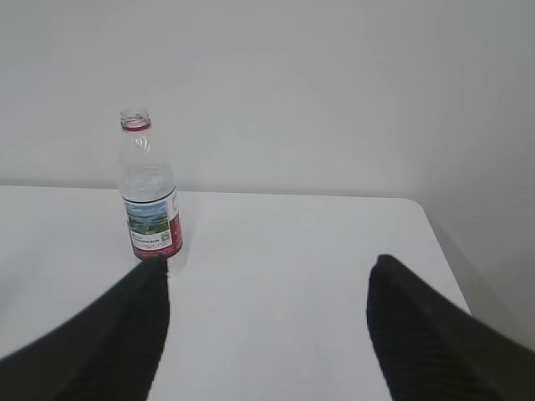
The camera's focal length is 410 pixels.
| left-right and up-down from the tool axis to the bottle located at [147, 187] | left 13 cm, then down 12 cm |
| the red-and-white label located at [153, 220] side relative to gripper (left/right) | left |
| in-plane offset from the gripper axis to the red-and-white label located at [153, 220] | left 13 cm, then down 16 cm |
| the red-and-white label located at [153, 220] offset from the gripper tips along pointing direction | 32 cm |
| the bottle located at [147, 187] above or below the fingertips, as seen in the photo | above |
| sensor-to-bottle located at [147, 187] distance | 47 cm |
